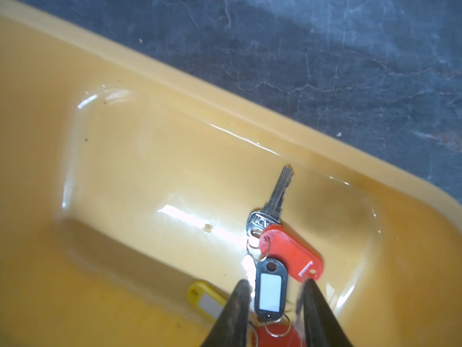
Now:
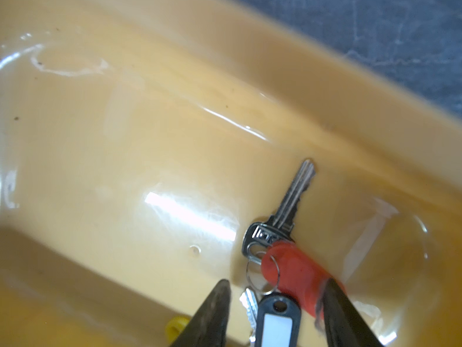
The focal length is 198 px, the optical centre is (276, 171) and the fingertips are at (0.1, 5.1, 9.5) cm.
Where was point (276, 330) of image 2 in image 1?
[269, 285]
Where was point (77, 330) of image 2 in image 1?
[124, 293]
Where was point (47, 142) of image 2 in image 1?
[106, 155]
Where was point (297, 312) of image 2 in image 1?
[285, 270]
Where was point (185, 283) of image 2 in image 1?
[201, 254]
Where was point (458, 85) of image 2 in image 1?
[378, 102]
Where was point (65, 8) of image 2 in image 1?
[124, 68]
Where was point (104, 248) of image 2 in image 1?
[143, 230]
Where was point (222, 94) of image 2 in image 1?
[225, 116]
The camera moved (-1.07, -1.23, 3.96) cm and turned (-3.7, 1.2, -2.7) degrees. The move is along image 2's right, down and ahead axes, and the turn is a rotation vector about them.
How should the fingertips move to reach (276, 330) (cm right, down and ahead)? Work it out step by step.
Same point in image 1: (269, 285)
Lens distortion: small
With the camera's turn undone = (269, 285) rotated by (3.7, -1.2, 2.7) degrees = (260, 268)
Parallax in y = 268 − 330 = -62 px
Pixels from centre = 268 − 171 = 97 px
Depth = (focal length × move down − pixels from centre × move ahead) ÷ parallax = (198 × (-1.23) − 97 × 3.96) ÷ (-62) = (-243.54 − 384.12) ÷ (-62) = -627.66 ÷ (-62) = 10.1 cm
Right of the camera ≈ 0.0 cm
Down from the camera ≈ 7.6 cm
From the fingertips = (right, down, depth) − fingertips = (0.0, 7.6, 10.1) − (0.1, 5.1, 9.5) = (-0.1, 2.5, 0.6) cm
Between the fingers? no
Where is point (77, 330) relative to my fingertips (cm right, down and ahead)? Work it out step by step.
Same point in image 1: (124, 293)
Lens distortion: small
With the camera's turn undone = (124, 293) rotated by (3.7, -1.2, 2.7) degrees = (118, 271)
Parallax in y = 271 − 330 = -59 px
Pixels from centre = 271 − 171 = 100 px
Depth = (focal length × move down − pixels from centre × move ahead) ÷ parallax = (198 × (-1.23) − 100 × 3.96) ÷ (-59) = (-243.54 − 396) ÷ (-59) = -639.54 ÷ (-59) = 10.8 cm
Right of the camera ≈ -10.9 cm
Down from the camera ≈ 8.1 cm
From the fingertips = (right, down, depth) − fingertips = (-10.9, 8.1, 10.8) − (0.1, 5.1, 9.5) = (-11.0, 3.0, 1.3) cm
Between the fingers? no
